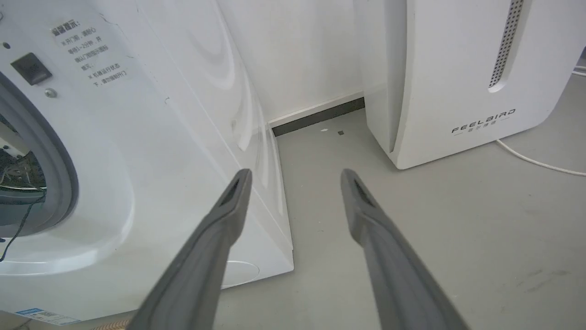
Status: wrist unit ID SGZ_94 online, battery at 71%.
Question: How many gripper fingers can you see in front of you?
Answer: You can see two gripper fingers.

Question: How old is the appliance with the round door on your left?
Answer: Can't tell from the photo

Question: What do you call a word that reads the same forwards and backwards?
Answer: A palindrome

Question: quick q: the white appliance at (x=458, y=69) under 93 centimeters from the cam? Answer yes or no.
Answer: Yes

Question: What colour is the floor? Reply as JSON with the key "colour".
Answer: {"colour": "grey"}

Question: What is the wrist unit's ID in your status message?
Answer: The wrist unit's ID is SGZ_94.

